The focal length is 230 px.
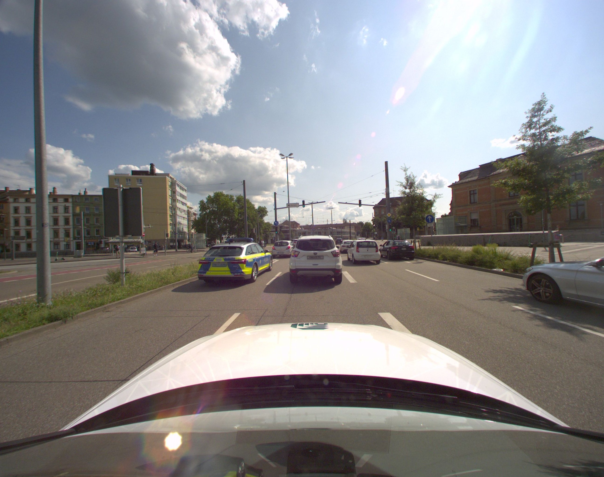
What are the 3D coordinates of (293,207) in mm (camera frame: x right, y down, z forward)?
(-1523, -3590, 27363)

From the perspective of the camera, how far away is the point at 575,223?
30.2 m

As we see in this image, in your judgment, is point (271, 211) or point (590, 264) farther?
point (271, 211)

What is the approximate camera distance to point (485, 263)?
10447 millimetres

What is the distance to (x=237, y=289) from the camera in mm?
7053

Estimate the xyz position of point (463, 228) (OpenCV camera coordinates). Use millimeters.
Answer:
(25174, -1300, 36189)

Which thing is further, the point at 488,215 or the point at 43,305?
the point at 488,215

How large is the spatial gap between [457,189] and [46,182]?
5306cm

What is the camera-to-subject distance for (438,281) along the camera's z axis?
7.85 meters

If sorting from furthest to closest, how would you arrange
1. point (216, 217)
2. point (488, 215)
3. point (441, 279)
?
point (216, 217), point (488, 215), point (441, 279)

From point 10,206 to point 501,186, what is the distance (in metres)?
104

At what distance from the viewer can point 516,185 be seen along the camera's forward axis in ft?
28.2

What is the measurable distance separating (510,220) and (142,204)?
47.9m

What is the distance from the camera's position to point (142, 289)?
6.59 m

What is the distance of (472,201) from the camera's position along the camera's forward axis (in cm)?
4189

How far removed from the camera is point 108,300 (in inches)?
206

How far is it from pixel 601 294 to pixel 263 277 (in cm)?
877

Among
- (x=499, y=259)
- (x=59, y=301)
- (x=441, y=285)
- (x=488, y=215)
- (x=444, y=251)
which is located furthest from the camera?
(x=488, y=215)

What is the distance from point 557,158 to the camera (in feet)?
25.5

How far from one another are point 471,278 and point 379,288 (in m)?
4.00

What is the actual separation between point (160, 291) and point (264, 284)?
310 centimetres

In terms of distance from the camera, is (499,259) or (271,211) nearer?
(499,259)

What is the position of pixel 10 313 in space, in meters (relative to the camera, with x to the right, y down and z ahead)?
(-6.09, 1.56, 4.66)
